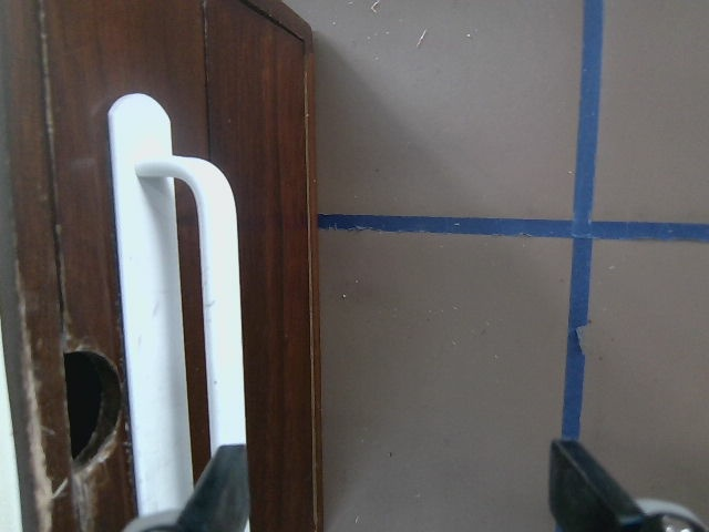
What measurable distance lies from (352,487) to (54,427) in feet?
0.789

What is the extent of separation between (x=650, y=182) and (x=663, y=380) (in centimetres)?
10.7

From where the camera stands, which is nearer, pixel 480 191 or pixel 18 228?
pixel 18 228

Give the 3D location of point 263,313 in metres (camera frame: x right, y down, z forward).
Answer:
(-0.049, 0.024, 0.271)

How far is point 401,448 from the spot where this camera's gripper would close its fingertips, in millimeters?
185

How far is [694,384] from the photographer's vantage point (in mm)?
274

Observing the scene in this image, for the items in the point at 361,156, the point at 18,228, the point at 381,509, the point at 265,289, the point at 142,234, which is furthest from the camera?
the point at 381,509

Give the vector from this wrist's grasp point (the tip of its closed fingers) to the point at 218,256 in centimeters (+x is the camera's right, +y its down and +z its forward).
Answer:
(-5.8, -6.2, 1.0)

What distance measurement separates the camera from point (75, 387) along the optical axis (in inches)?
6.53

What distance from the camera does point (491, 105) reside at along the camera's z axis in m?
0.292

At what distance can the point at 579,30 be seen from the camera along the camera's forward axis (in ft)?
0.893

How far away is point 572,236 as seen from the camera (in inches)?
11.24

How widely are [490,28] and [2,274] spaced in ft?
0.865

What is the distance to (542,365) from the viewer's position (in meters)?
0.299

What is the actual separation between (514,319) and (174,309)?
194 mm

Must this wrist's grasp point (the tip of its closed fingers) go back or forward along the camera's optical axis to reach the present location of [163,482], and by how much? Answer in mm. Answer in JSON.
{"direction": "forward", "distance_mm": 31}

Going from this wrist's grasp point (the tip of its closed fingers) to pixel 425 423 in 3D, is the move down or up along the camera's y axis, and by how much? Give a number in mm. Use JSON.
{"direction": "down", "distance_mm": 41}

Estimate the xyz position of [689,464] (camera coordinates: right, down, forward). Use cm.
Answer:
(18.2, 10.7, 27.9)

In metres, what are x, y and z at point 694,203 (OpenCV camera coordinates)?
(0.174, -0.033, 0.264)

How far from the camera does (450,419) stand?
1.055 ft

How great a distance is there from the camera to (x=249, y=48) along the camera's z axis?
24.9cm

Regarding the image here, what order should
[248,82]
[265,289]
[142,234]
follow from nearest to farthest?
1. [142,234]
2. [248,82]
3. [265,289]

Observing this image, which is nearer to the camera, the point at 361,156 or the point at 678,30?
the point at 678,30

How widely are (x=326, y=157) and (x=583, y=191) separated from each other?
0.504ft

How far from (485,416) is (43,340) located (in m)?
0.247

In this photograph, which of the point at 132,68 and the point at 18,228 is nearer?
the point at 18,228

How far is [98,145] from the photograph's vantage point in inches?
6.46
